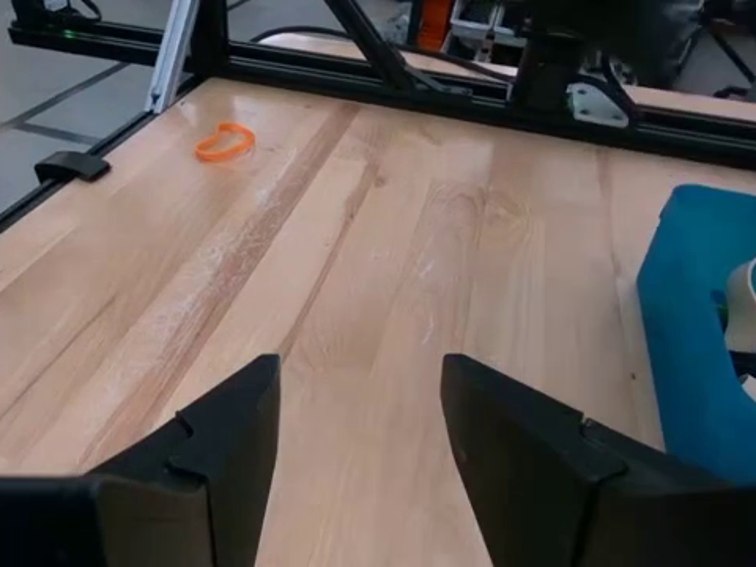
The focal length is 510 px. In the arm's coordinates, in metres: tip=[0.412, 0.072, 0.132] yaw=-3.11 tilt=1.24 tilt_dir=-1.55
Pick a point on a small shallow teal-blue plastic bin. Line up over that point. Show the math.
Small shallow teal-blue plastic bin: at (722, 227)
Where the gripper would land: below the picture
Error right in the picture ≈ 0.255 m
Error up in the picture ≈ 0.200 m
Picture right, in the arm's axes = (cos(yaw), sin(yaw)) = (cos(-3.11), sin(-3.11)) = (-1.000, -0.032)
Picture up, in the arm's axes = (-sin(yaw), cos(yaw)) = (0.032, -1.000)
Move = error right × picture right + error up × picture up = 0.255 × (-1.000, -0.032) + 0.200 × (0.032, -1.000) = (-0.249, -0.208) m
Goal = tip + move = (0.412, 0.072) + (-0.249, -0.208) = (0.163, -0.136) m
Length of the move = √((-0.249)² + (-0.208)²) = 0.324 m
Lined up to begin with (within 0.02 m)? 0.324 ≥ 0.02, so no
